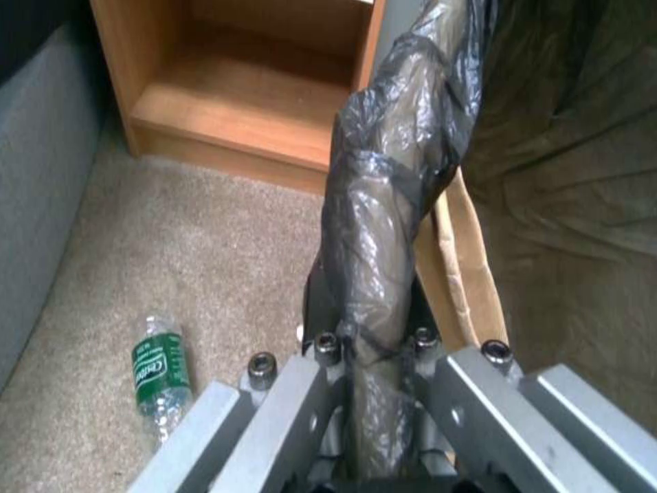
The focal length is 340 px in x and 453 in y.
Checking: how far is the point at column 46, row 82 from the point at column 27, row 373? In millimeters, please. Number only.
298
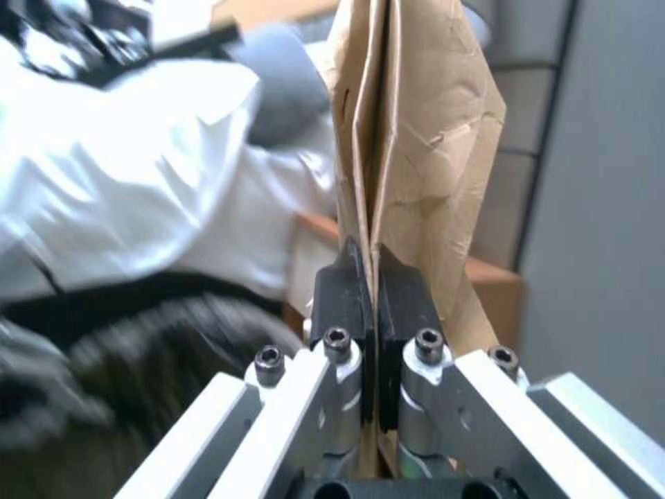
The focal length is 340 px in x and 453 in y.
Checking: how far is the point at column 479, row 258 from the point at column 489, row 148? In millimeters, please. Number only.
553
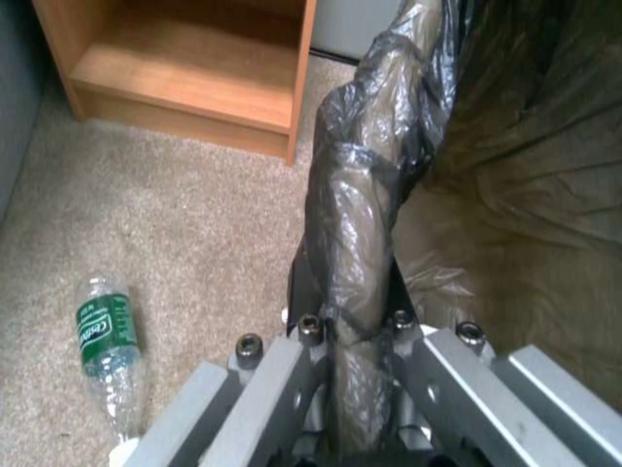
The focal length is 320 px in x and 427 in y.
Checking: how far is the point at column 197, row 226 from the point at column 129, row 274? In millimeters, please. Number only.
118
